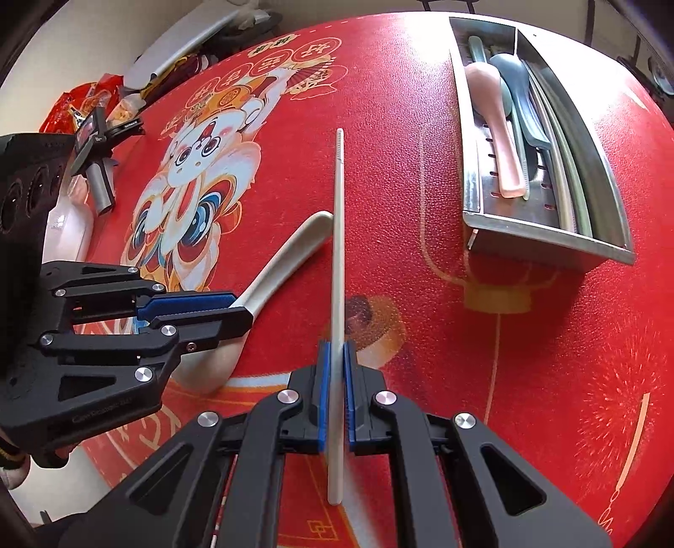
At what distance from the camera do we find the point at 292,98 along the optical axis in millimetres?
217

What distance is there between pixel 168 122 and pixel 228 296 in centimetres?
42.0

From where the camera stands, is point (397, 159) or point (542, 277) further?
point (397, 159)

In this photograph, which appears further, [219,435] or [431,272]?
[431,272]

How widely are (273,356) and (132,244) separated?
0.802 feet

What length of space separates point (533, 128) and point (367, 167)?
0.13 metres

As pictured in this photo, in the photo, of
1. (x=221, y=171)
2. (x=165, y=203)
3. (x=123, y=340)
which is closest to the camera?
(x=123, y=340)

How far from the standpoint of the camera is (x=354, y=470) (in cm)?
11.2

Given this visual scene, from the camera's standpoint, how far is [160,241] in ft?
0.71

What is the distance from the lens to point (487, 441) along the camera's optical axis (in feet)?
0.18

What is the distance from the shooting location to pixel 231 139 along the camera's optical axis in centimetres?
22.6

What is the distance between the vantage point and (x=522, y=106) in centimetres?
12.4

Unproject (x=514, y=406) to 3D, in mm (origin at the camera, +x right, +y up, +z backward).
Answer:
(90, -63, -96)

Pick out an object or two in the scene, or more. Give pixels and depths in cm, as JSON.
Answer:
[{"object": "white chopstick", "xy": [338, 236], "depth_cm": 13.8}, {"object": "steel utensil tray", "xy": [548, 234], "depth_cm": 7.8}, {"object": "pink spoon", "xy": [501, 143], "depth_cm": 12.5}]

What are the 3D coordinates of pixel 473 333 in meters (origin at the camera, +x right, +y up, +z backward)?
(0.069, -0.026, -0.115)

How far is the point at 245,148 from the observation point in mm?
211

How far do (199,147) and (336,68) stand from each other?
18.2 cm

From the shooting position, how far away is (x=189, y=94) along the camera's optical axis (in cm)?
34.9
